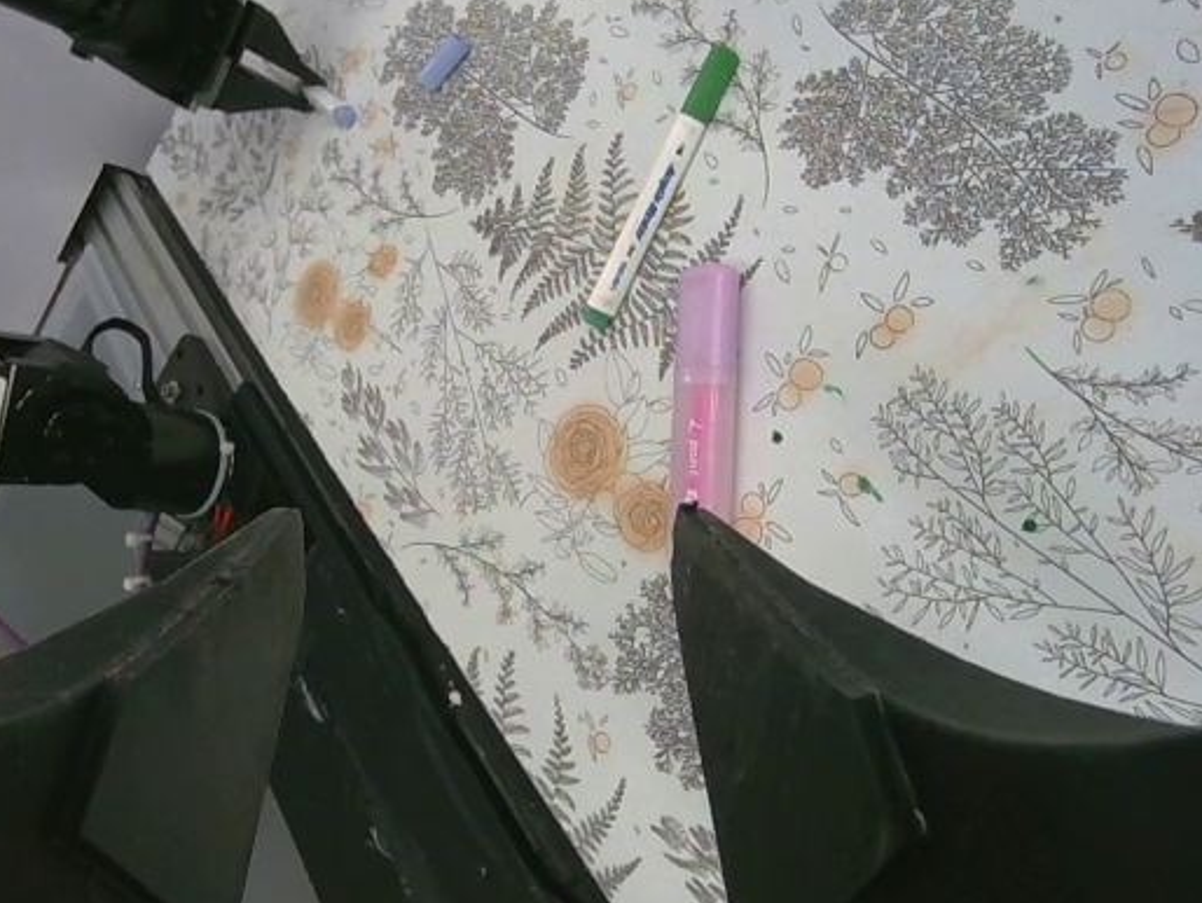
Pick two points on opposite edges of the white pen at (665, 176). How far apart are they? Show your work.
Actual span: about 12.1 cm
Endpoints: (594, 323), (728, 50)
Span in pixels = sqrt((728 - 594)^2 + (323 - 50)^2) = 304 px
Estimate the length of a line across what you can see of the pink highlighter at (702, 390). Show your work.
Actual span: about 2.2 cm
Endpoints: (676, 389), (736, 392)
Span in pixels = sqrt((736 - 676)^2 + (392 - 389)^2) = 60 px
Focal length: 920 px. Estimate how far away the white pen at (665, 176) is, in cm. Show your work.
Distance from the camera = focal length * actual span / span in pixels = 920 * 12.1 / 304 = 36.6 cm
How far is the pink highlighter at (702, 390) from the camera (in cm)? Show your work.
Distance from the camera = focal length * actual span / span in pixels = 920 * 2.2 / 60 = 33.7 cm
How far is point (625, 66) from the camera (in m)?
0.407
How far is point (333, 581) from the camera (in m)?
0.480
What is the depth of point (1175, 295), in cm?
26.1
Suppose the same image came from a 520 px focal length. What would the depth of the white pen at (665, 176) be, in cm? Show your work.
Distance from the camera = focal length * actual span / span in pixels = 520 * 12.1 / 304 = 20.7 cm
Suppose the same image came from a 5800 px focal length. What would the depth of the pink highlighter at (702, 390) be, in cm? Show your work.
Distance from the camera = focal length * actual span / span in pixels = 5800 * 2.2 / 60 = 212.7 cm
